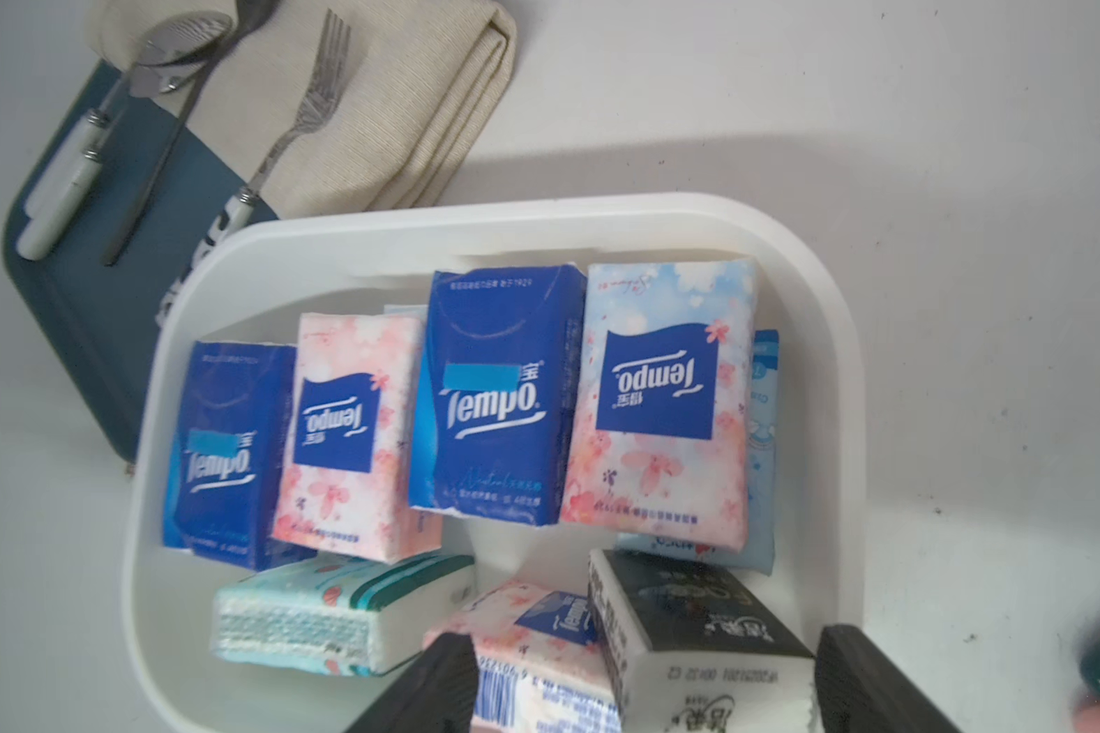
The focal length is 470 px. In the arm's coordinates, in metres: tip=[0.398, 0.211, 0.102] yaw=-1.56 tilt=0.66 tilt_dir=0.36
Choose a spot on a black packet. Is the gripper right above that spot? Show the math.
Black packet: pixel (694, 623)
Spot straight below the gripper: (644, 619)
Offset right in the image ≈ 0.010 m
Offset up in the image ≈ -0.003 m
Image right, in the arm's axes = (cos(yaw), sin(yaw)) = (cos(-1.56), sin(-1.56)) = (0.011, -1.000)
Image up, in the arm's axes = (-sin(yaw), cos(yaw)) = (1.000, 0.011)
Move = offset right × image right + offset up × image up = 0.010 × (0.011, -1.000) + (-0.003) × (1.000, 0.011) = (-0.003, -0.010) m
Target = tip + move = (0.398, 0.211) + (-0.003, -0.010) = (0.395, 0.201) m
Length of the move = √((-0.003)² + (-0.010)²) = 0.010 m
Lined up (within 0.02 m)? 0.010 < 0.02, so yes
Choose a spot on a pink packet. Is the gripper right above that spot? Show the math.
Pink packet: pixel (528, 637)
Spot straight below the gripper: (644, 619)
Offset right in the image ≈ -0.042 m
Offset up in the image ≈ -0.018 m
Image right, in the arm's axes = (cos(yaw), sin(yaw)) = (cos(-1.56), sin(-1.56)) = (0.011, -1.000)
Image up, in the arm's axes = (-sin(yaw), cos(yaw)) = (1.000, 0.011)
Move = offset right × image right + offset up × image up = -0.042 × (0.011, -1.000) + (-0.018) × (1.000, 0.011) = (-0.018, 0.042) m
Target = tip + move = (0.398, 0.211) + (-0.018, 0.042) = (0.380, 0.253) m
Length of the move = √((-0.018)² + 0.042²) = 0.046 m
Lined up (within 0.02 m)? 0.046 ≥ 0.02, so no
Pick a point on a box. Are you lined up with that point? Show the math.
Box: pixel (492, 215)
Spot straight below the gripper: (644, 619)
Offset right in the image ≈ -0.048 m
Offset up in the image ≈ 0.103 m
Image right, in the arm's axes = (cos(yaw), sin(yaw)) = (cos(-1.56), sin(-1.56)) = (0.011, -1.000)
Image up, in the arm's axes = (-sin(yaw), cos(yaw)) = (1.000, 0.011)
Move = offset right × image right + offset up × image up = -0.048 × (0.011, -1.000) + 0.103 × (1.000, 0.011) = (0.102, 0.049) m
Target = tip + move = (0.398, 0.211) + (0.102, 0.049) = (0.500, 0.260) m
Length of the move = √(0.102² + 0.049²) = 0.113 m
Lined up (within 0.02 m)? 0.113 ≥ 0.02, so no
